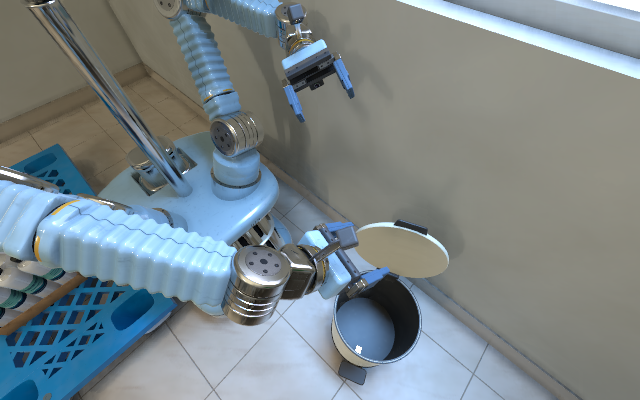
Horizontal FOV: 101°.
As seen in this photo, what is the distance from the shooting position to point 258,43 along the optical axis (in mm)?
851

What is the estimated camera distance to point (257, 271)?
0.292 meters

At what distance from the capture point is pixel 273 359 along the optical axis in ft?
3.263

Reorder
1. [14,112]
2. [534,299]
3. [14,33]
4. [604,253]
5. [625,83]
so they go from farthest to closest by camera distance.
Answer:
[14,112] > [14,33] > [534,299] > [604,253] > [625,83]

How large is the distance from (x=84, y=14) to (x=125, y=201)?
1.577 metres

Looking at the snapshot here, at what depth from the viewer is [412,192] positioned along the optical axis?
0.784 metres

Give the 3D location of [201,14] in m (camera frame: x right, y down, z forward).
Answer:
(-0.306, -0.478, 0.686)

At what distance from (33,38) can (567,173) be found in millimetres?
2478

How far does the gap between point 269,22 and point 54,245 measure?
0.559 m

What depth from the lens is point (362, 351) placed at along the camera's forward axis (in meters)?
0.981

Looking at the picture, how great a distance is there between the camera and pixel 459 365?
974 millimetres

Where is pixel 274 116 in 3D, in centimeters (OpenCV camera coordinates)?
(-18.5, -34.0, 108.3)

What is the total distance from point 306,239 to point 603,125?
0.471m

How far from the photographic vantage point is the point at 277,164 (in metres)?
1.387

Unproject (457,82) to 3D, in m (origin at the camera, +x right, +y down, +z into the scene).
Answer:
(0.258, -0.221, 0.500)

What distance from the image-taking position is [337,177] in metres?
1.037

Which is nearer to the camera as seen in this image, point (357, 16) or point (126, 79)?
point (357, 16)

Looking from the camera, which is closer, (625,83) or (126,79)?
(625,83)

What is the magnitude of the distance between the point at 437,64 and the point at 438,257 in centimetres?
43.2

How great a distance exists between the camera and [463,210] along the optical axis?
2.262ft

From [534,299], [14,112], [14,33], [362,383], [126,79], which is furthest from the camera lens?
[126,79]

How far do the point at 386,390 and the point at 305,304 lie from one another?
413 mm

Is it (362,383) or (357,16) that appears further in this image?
(362,383)
